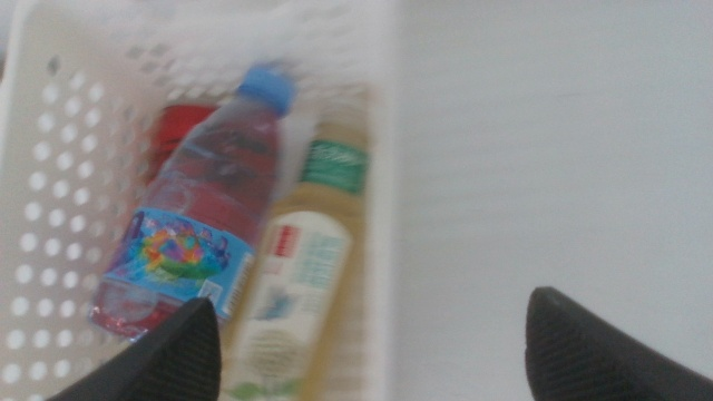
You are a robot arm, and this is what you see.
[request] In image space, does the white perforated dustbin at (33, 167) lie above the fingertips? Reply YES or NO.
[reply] YES.
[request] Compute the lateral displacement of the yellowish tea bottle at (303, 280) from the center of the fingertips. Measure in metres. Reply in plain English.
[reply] I need to move sideways to line up with the yellowish tea bottle at (303, 280), and the move is 0.032 metres left.
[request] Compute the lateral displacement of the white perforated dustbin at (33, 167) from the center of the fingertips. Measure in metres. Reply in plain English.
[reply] I need to move sideways to line up with the white perforated dustbin at (33, 167), and the move is 0.154 metres left.
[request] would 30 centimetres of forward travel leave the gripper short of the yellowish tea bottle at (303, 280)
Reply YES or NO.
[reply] NO
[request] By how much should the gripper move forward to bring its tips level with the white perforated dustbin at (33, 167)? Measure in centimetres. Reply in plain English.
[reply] The forward offset of the white perforated dustbin at (33, 167) from the gripper's fingertips along the tool axis is 12.7 centimetres.
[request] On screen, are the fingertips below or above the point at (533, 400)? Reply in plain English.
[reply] The fingertips appear above the point at (533, 400) in the camera image.
